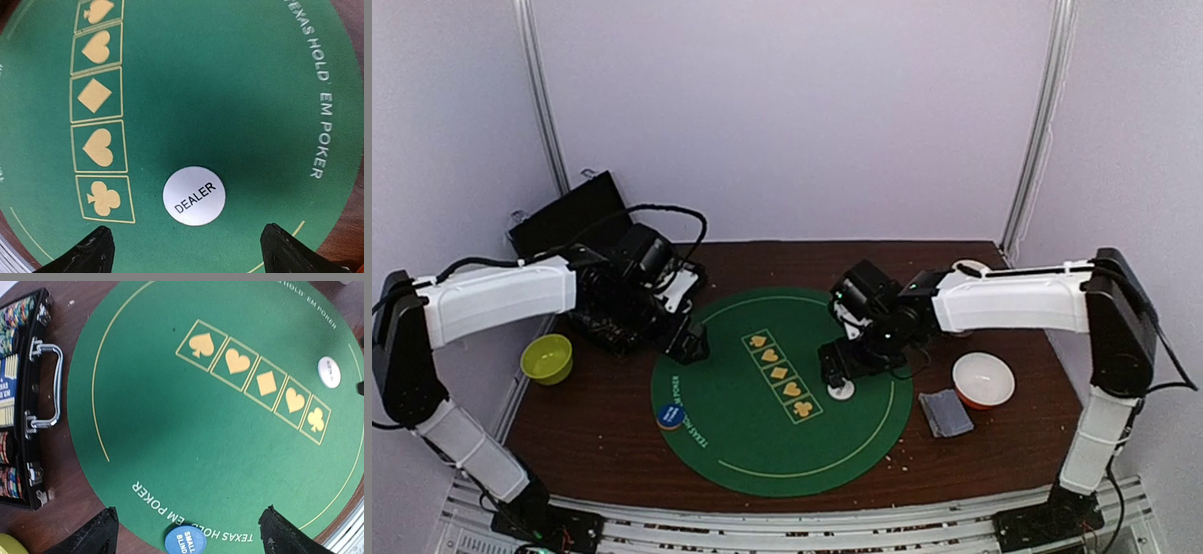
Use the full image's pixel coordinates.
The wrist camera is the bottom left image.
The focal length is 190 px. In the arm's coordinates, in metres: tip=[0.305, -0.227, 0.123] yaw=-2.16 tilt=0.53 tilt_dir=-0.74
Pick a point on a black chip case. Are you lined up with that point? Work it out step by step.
Black chip case: at (23, 395)
Going straight down, the gripper lands at: (181, 480)
Offset right in the picture ≈ -0.185 m
Offset up in the picture ≈ 0.092 m
Picture right, in the arm's axes = (cos(yaw), sin(yaw)) = (cos(-2.16), sin(-2.16)) = (-0.556, -0.831)
Picture up, in the arm's axes = (-sin(yaw), cos(yaw)) = (0.831, -0.556)
Move = offset right × picture right + offset up × picture up = -0.185 × (-0.556, -0.831) + 0.092 × (0.831, -0.556) = (0.179, 0.103) m
Target = tip + move = (0.305, -0.227) + (0.179, 0.103) = (0.484, -0.124) m
Distance to move = √(0.179² + 0.103²) = 0.207 m
Lined up (within 0.02 m)? 0.207 ≥ 0.02, so no
